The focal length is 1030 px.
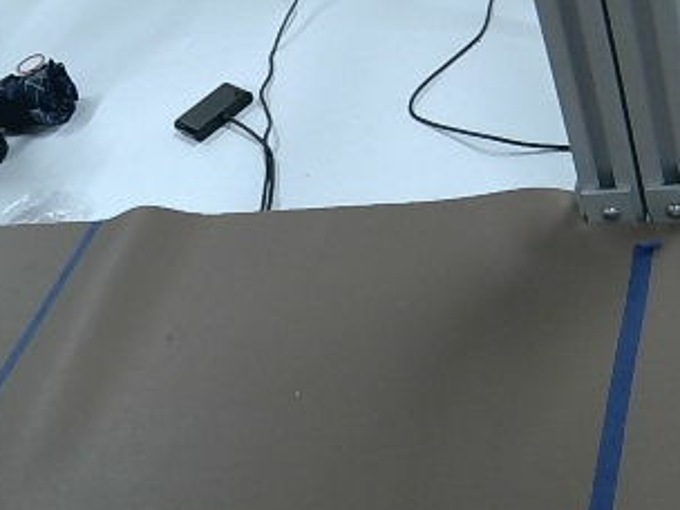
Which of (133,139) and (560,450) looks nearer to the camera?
(560,450)

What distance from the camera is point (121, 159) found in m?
1.038

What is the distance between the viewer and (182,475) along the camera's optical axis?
55.7cm

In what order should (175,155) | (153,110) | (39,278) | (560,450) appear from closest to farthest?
(560,450) < (39,278) < (175,155) < (153,110)

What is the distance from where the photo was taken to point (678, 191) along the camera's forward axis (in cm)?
55.5

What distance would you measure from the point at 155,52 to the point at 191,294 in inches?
23.25

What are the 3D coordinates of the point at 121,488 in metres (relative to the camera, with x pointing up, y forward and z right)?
(-0.131, 0.565, -0.122)

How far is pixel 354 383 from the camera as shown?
0.565 meters

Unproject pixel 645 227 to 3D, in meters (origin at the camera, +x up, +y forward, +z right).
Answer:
(0.015, 0.574, 0.163)

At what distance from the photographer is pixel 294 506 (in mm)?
518

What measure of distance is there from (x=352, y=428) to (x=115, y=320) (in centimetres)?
21.0

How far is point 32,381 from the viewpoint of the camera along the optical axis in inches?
25.97

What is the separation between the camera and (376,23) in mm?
1060

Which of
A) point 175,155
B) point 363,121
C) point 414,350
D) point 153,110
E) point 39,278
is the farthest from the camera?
point 153,110

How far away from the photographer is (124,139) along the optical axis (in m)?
1.066

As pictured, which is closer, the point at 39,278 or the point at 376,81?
the point at 39,278

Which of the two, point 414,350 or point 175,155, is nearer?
point 414,350

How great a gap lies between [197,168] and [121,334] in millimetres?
344

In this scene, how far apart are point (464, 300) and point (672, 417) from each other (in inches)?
5.32

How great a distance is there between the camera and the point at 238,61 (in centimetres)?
110.3

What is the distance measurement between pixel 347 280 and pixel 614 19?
218 millimetres

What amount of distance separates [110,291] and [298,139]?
1.025 feet

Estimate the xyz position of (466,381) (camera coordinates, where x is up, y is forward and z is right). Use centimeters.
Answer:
(-6.5, 54.1, 6.5)
